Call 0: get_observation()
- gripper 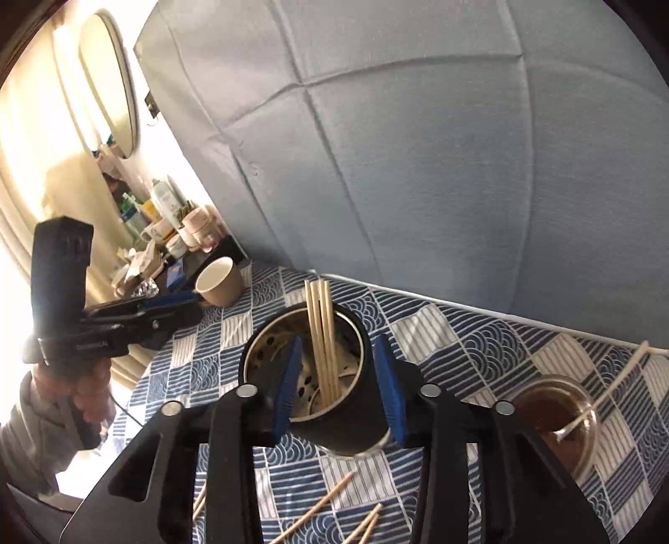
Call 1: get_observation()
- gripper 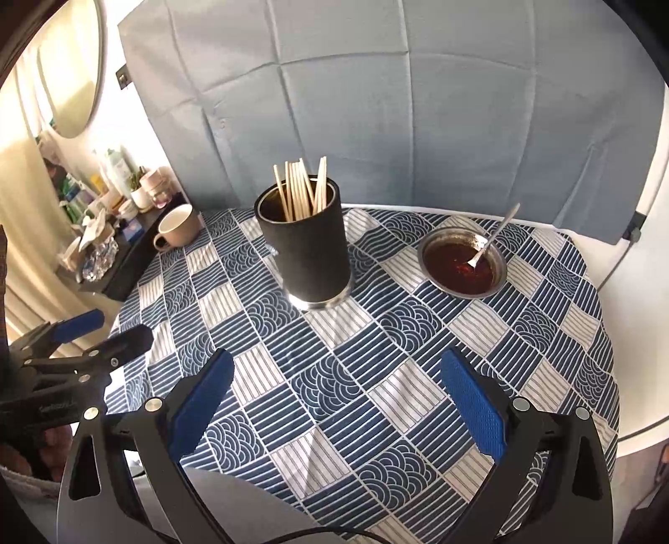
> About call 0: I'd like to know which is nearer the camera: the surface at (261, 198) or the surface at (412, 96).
The surface at (412, 96) is closer to the camera.
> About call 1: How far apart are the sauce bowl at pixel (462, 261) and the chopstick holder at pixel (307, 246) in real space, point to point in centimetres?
It comes to 25.3 centimetres.
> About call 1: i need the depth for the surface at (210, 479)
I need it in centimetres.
The camera is 22.4 centimetres from the surface at (210, 479).
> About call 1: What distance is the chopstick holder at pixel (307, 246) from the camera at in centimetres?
The depth is 29.4 centimetres.
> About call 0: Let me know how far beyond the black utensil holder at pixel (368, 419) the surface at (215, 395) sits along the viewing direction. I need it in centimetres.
It's 17.8 centimetres deeper.
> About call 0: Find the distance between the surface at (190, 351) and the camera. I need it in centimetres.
Somewhere near 44.8 centimetres.
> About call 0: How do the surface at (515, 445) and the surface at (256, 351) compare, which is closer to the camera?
The surface at (515, 445) is in front.
